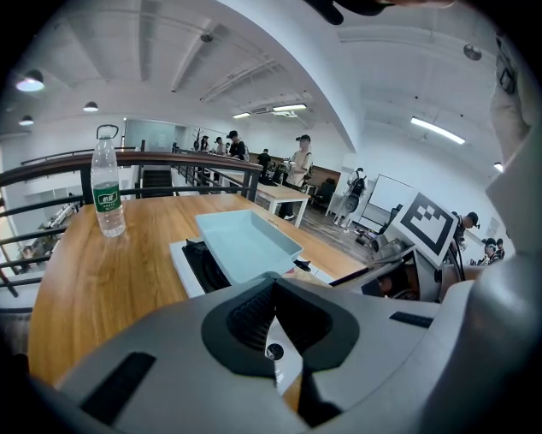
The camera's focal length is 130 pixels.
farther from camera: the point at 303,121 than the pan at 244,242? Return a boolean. true
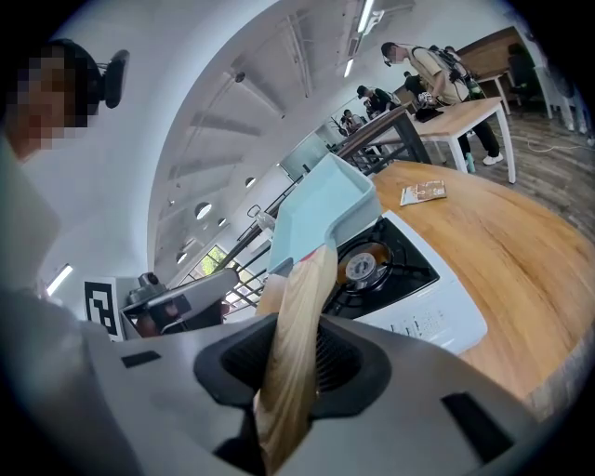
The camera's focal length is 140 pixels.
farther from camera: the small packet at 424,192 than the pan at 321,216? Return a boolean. true
